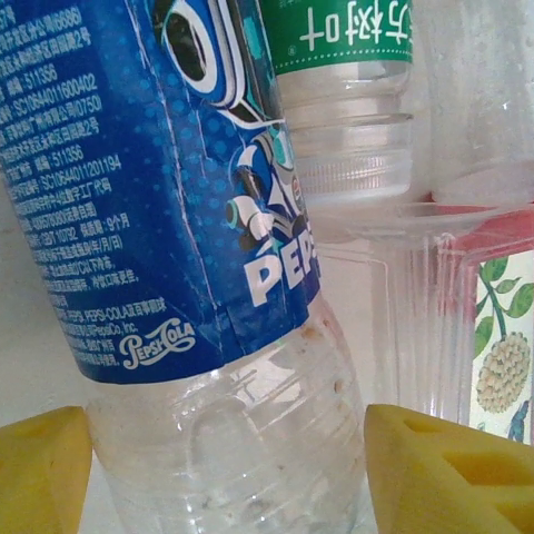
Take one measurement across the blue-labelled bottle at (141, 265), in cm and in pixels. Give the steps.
Actual size: about 4.8 cm
Edges: (47, 290), (308, 222)
Size in the image = sqrt((308 - 47)^2 + (290 - 222)^2) = 270 px
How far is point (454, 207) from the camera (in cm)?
15.0
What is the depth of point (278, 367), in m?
0.079
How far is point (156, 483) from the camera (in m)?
0.080
